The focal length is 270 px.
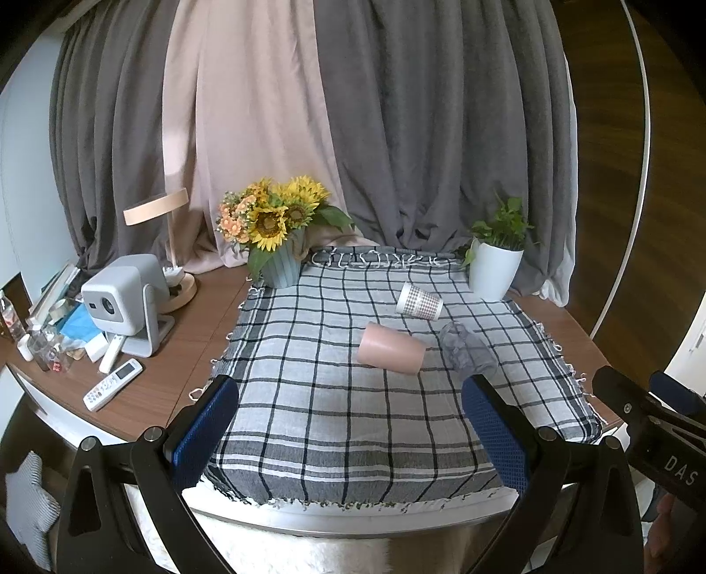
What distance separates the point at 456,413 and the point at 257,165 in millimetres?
716

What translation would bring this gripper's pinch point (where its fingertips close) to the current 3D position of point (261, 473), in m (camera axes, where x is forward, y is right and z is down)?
(0.166, -0.117, 0.198)

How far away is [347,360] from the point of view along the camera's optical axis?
480 millimetres

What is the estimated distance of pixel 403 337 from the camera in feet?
1.46

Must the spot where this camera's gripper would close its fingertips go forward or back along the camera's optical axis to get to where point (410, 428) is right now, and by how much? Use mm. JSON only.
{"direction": "forward", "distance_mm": 230}

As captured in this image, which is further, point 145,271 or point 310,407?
point 145,271

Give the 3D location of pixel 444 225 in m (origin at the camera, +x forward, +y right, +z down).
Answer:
(0.702, 0.264, -0.208)

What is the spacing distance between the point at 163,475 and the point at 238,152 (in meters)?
0.73

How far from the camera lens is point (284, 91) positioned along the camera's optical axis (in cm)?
51.6

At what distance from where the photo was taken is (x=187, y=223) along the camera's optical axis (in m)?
0.72

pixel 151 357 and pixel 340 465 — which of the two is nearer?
pixel 340 465

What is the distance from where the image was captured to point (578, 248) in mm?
558

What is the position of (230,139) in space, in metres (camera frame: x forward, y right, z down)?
(0.563, -0.307, -0.416)

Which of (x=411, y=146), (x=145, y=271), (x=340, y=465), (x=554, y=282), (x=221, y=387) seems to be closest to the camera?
(x=221, y=387)

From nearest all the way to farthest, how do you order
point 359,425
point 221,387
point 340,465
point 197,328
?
point 221,387 < point 340,465 < point 359,425 < point 197,328

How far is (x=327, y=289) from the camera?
68.2 cm

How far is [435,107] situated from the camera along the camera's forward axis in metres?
0.54

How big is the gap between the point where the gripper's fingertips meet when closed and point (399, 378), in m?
0.34

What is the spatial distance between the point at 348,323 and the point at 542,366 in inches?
16.87

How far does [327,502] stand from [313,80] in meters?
0.94

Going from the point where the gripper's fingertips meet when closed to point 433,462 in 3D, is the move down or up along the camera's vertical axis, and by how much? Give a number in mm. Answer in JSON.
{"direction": "down", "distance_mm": 187}

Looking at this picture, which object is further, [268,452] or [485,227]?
[485,227]

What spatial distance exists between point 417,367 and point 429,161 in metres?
0.53

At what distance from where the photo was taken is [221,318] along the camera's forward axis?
582 millimetres

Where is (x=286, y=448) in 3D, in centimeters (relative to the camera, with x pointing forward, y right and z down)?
(33.1, -8.8, 20.7)

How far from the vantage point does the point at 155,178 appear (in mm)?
627

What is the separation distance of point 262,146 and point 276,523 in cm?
89.2
